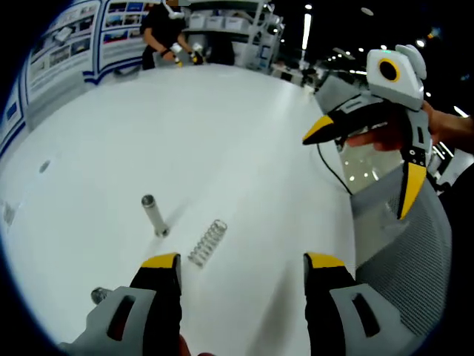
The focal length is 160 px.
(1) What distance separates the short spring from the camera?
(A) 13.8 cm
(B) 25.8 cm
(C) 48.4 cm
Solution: A
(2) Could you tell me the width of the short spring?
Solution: 1.8 cm
